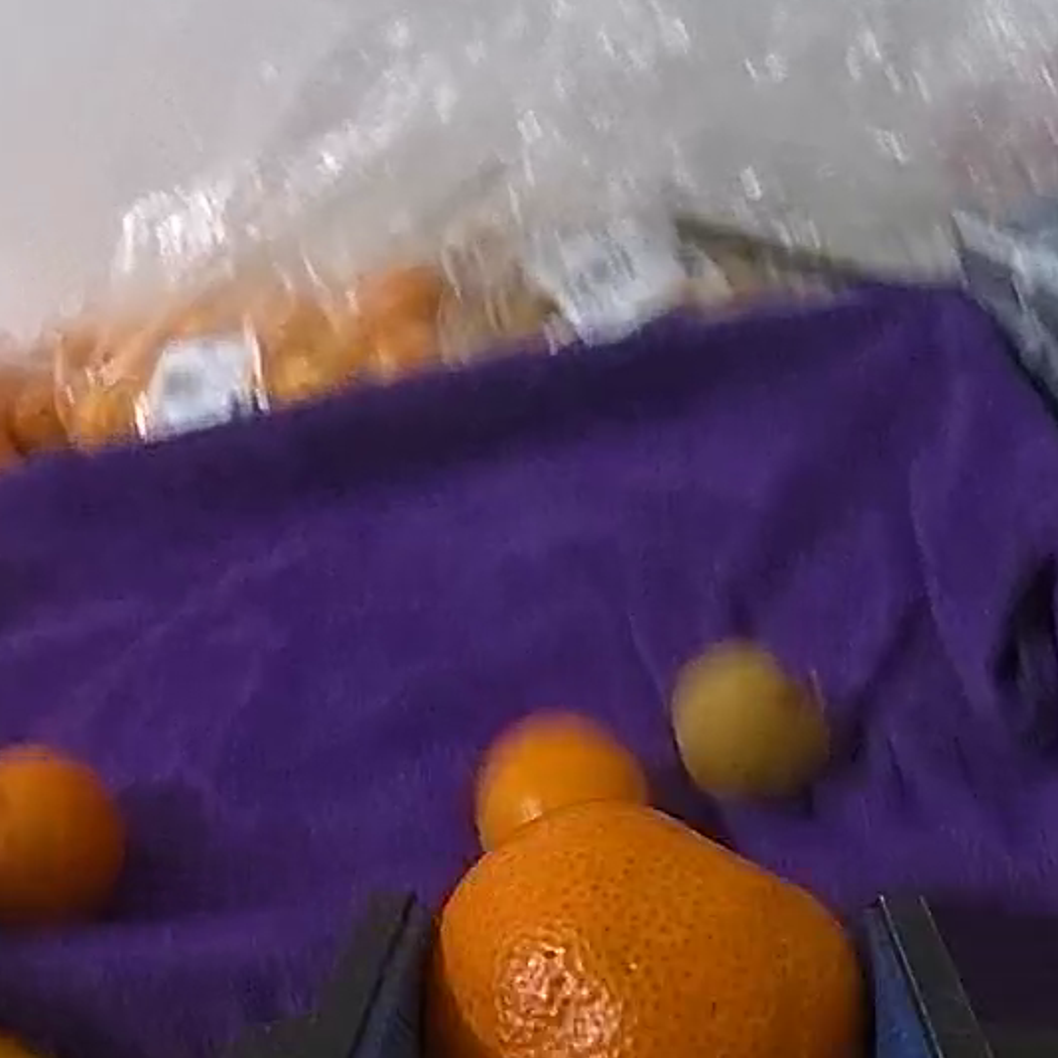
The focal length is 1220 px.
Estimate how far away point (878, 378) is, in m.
0.315
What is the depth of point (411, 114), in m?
0.437
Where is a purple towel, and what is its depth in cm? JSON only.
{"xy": [284, 630], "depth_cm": 31.7}
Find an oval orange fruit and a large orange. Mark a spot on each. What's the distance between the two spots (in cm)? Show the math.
Oval orange fruit: at (548, 765), depth ≈ 21.2 cm
Large orange: at (648, 1015), depth ≈ 10.0 cm
Offset in the image plane ≈ 1.9 cm
Depth offset = 21.2 - 10.0 = 11.2 cm
Total distance = √(offset in the image plane² + depth offset²) = √(1.9² + 11.2²) = 11.4 cm
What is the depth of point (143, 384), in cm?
43.9
